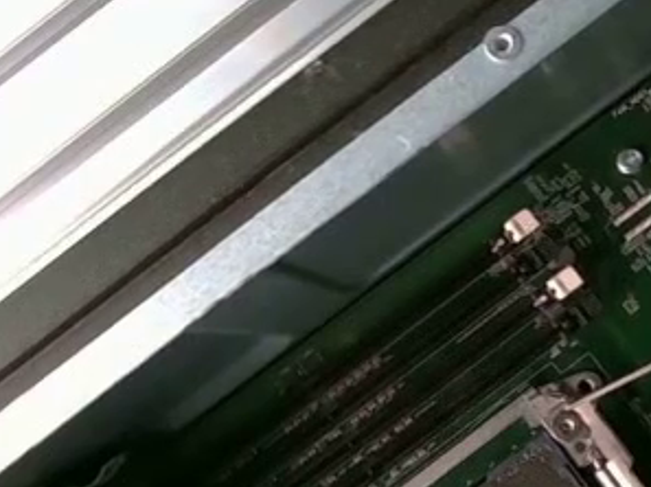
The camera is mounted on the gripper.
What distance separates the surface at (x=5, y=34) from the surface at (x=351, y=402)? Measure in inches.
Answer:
Straight line: 7.0 in.
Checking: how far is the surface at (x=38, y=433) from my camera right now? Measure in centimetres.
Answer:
Close to 12.5 cm.
